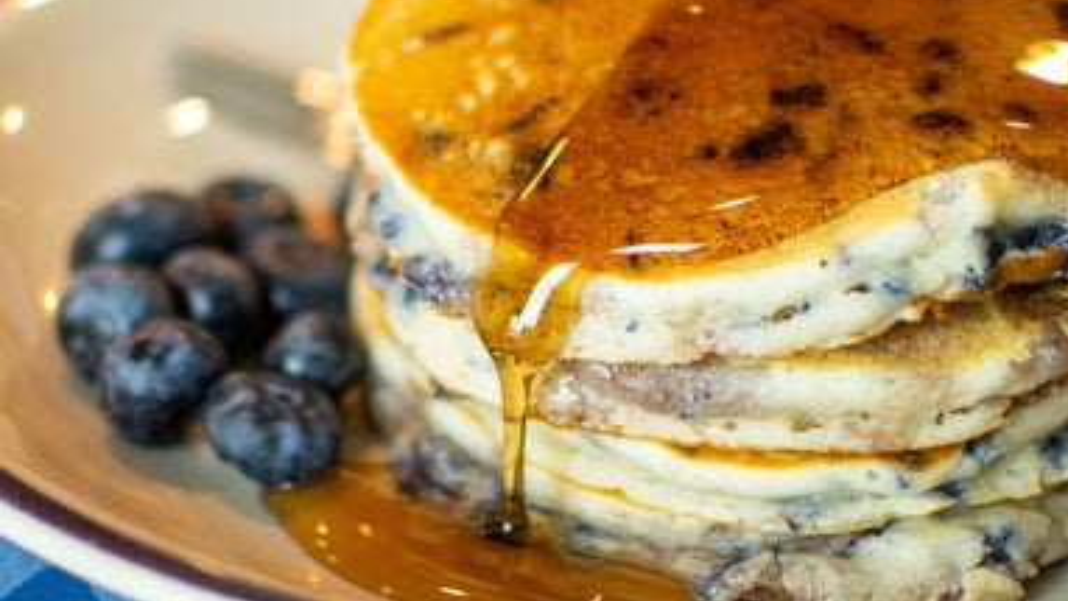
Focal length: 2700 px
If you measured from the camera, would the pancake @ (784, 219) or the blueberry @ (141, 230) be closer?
The pancake
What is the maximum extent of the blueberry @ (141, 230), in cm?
Approximately 1.7 cm
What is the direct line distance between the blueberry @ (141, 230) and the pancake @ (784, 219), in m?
Approximately 0.100 m
